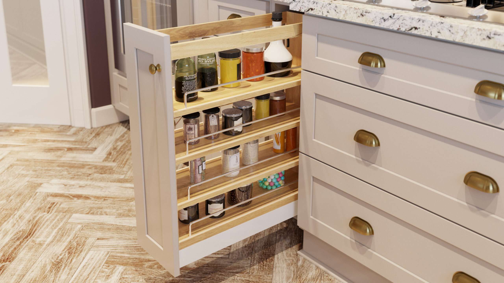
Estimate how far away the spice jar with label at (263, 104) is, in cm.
152.7
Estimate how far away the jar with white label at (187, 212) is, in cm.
140.9
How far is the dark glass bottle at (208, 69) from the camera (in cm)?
131.5
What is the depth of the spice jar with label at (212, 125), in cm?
137.3
